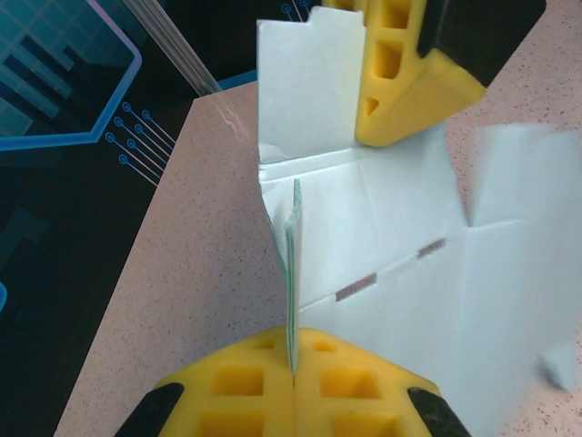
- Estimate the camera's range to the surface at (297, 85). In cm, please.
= 10
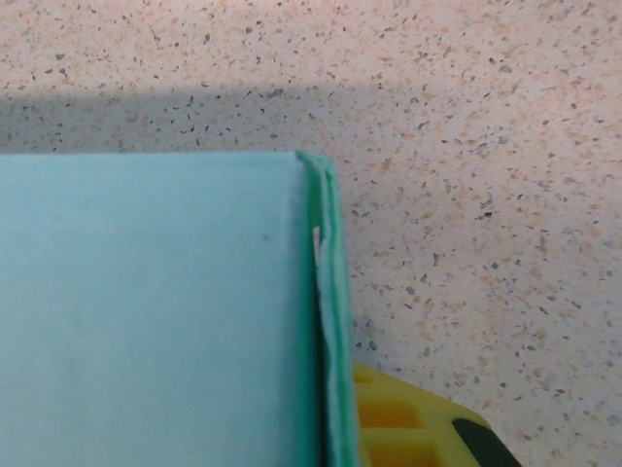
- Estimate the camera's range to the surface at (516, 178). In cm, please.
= 15
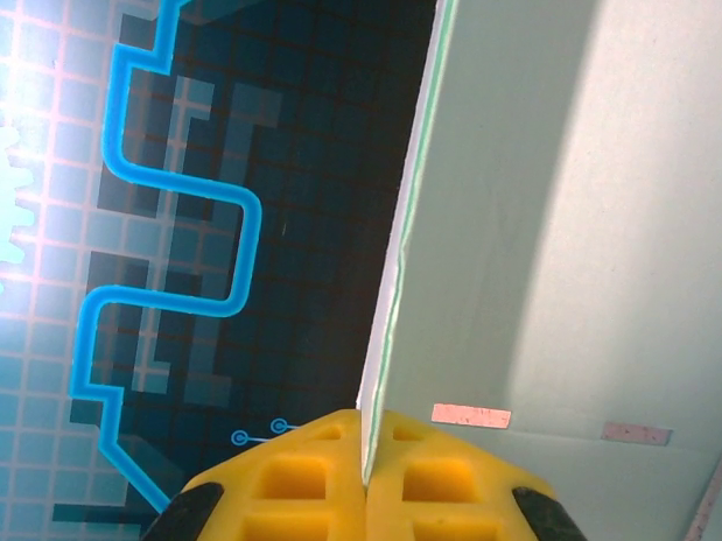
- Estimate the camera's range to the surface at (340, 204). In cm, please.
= 46
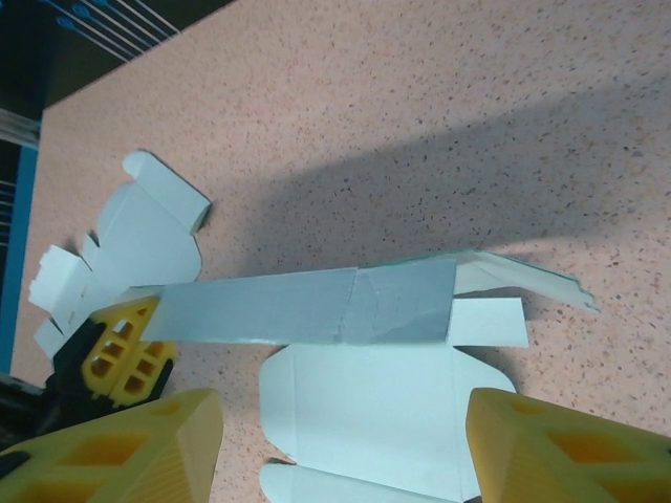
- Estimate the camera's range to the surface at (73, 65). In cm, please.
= 59
